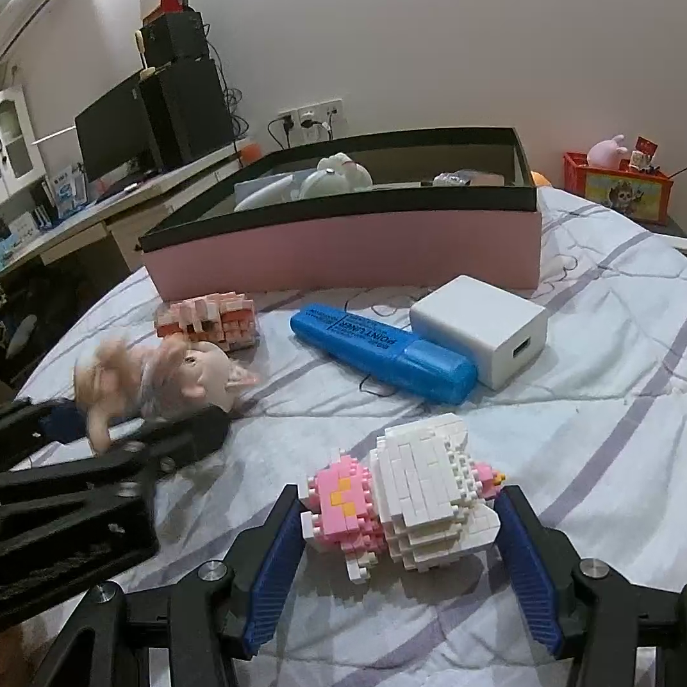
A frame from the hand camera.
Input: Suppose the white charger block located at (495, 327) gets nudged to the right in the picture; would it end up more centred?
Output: No
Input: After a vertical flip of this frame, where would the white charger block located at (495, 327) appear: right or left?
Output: Right
